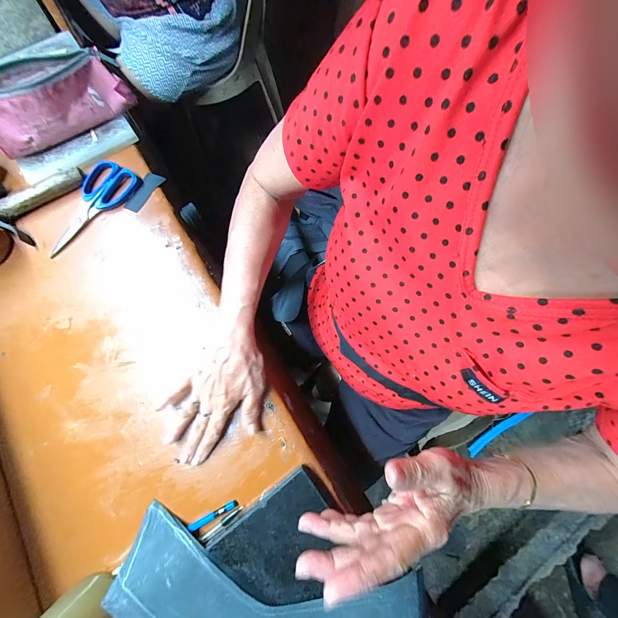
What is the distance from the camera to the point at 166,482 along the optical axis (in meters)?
0.32

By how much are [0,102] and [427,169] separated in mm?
565

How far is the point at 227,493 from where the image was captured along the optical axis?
31.6cm

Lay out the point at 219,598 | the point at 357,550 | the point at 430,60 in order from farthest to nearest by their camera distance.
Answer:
the point at 219,598 > the point at 357,550 > the point at 430,60

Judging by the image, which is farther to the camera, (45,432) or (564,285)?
(45,432)

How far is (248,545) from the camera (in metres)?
0.29

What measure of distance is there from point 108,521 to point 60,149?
537 millimetres

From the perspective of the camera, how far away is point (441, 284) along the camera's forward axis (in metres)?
0.20

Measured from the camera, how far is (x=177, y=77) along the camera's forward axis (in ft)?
2.11

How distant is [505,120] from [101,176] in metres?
0.52

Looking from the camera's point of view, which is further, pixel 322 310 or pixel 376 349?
pixel 322 310

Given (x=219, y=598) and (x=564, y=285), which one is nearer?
(x=564, y=285)

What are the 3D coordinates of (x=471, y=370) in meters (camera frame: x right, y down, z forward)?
(0.130, 0.049, 0.212)

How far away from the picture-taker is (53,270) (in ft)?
1.28

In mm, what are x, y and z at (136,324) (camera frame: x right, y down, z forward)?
(-243, 22, 373)

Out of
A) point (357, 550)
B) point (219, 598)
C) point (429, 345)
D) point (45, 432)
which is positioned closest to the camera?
point (357, 550)

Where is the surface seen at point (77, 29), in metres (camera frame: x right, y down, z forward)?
(-0.513, -0.619, 0.586)

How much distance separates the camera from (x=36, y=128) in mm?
388

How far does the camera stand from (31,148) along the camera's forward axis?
0.40 m

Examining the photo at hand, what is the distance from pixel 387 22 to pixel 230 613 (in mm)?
495

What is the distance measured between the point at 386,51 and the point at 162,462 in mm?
440

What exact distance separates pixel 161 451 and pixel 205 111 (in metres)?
0.88

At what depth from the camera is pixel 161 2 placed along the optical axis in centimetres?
57.4
